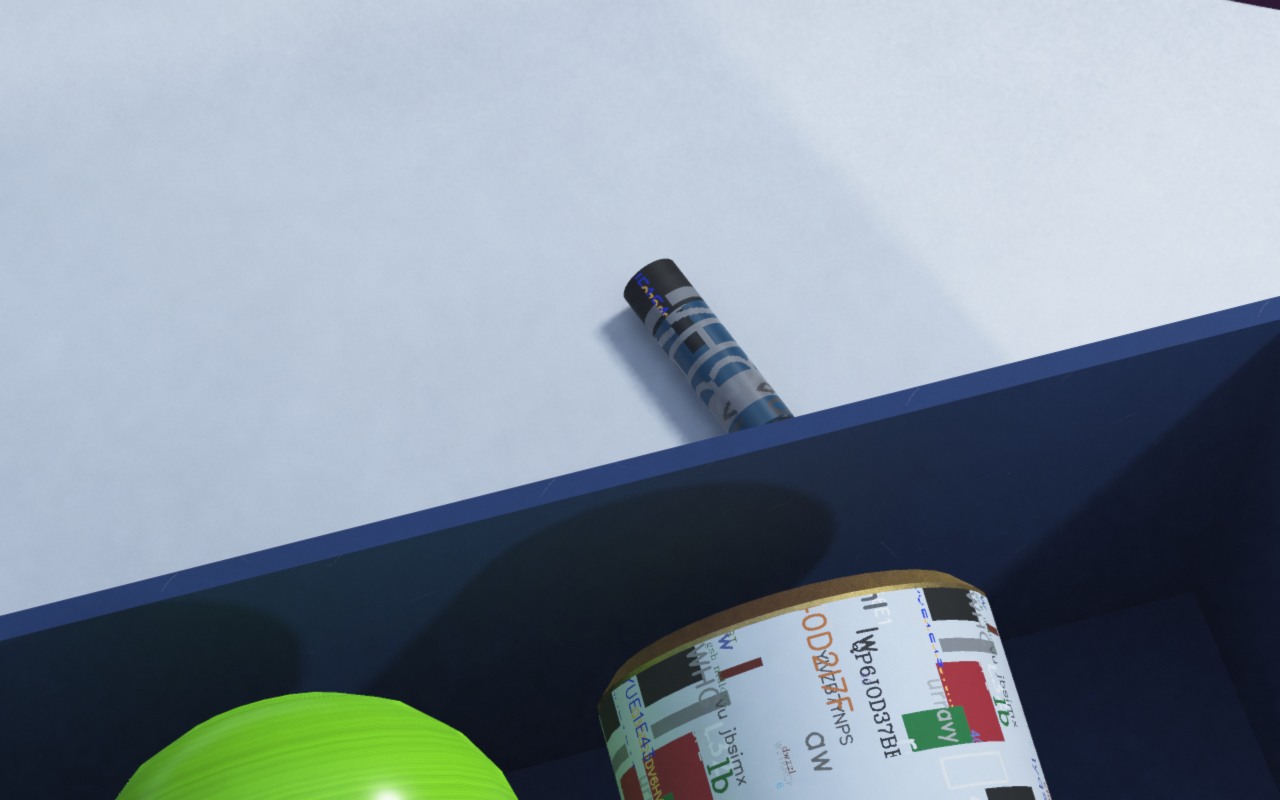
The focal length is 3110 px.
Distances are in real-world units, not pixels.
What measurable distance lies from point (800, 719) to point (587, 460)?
0.187m

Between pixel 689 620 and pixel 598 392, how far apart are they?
103mm

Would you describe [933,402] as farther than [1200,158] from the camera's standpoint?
No

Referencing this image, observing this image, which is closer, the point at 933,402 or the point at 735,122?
the point at 933,402

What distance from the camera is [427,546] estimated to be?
1.853 feet

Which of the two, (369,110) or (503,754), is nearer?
(503,754)

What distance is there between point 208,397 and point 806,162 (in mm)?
154

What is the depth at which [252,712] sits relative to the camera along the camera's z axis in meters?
0.519

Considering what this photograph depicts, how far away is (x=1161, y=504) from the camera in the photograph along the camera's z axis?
0.644m

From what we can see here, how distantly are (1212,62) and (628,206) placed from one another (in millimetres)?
150

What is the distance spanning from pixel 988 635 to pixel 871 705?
34 millimetres

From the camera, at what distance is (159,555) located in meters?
0.692

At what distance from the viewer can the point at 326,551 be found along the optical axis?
1.832 ft

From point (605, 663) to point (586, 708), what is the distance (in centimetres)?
2.0

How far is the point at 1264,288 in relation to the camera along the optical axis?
0.732 metres

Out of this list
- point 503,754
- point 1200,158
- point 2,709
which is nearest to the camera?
point 2,709

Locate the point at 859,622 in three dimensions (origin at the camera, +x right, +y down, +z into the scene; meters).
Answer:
(0.038, 0.038, 0.533)

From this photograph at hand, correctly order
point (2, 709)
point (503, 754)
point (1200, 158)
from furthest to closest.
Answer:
1. point (1200, 158)
2. point (503, 754)
3. point (2, 709)

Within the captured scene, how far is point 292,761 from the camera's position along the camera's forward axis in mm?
504

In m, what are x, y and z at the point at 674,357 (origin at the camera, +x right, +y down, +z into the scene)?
(0.008, -0.010, 0.710)

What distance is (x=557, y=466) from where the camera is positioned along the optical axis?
0.705 meters

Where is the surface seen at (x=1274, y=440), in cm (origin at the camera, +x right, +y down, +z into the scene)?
(12.6, 0.8, 61.7)

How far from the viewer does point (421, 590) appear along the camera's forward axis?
579 millimetres
